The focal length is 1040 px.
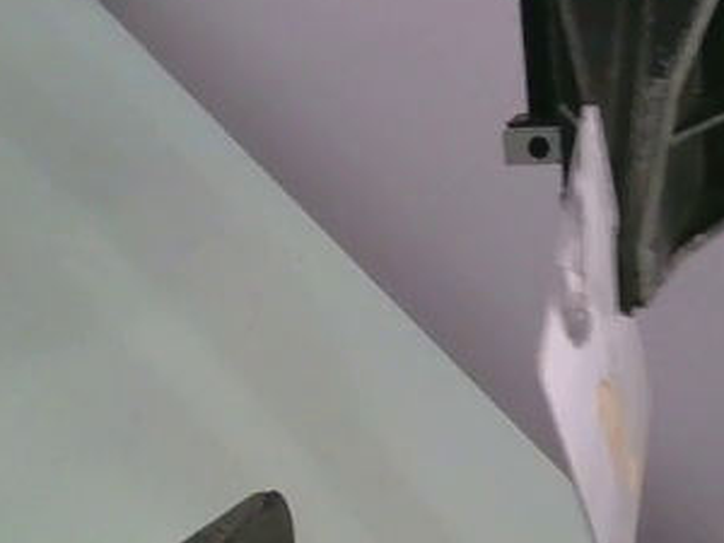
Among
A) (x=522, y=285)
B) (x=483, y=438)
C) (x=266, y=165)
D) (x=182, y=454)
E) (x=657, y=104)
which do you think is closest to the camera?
(x=657, y=104)

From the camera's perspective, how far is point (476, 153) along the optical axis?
77.9cm

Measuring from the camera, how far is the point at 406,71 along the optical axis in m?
0.796

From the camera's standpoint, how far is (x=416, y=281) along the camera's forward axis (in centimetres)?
81.4

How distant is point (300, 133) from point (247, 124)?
4.8 cm

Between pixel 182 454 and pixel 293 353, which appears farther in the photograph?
pixel 293 353

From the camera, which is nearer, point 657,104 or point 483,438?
point 657,104

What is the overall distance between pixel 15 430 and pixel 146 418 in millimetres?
68

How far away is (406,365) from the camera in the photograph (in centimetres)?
70.3

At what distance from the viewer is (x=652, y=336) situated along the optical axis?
2.415ft

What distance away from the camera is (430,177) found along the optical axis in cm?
79.7

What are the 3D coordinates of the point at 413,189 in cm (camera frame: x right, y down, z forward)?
(4.2, -6.1, 80.5)

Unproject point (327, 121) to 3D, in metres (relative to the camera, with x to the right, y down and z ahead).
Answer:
(-0.023, -0.113, 0.832)

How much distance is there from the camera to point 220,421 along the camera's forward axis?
1.758 ft

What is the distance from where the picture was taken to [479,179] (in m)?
0.781

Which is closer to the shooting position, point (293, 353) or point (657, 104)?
point (657, 104)

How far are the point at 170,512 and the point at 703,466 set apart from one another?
0.433 m

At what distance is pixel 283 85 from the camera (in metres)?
0.845

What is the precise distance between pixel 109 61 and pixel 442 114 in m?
0.238

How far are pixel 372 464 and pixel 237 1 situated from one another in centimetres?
42.8

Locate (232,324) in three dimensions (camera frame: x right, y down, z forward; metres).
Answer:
(-0.071, 0.032, 0.613)

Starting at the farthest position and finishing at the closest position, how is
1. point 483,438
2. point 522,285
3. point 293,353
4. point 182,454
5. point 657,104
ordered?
point 522,285 > point 483,438 > point 293,353 > point 182,454 > point 657,104

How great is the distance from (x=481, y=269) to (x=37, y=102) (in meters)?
0.321
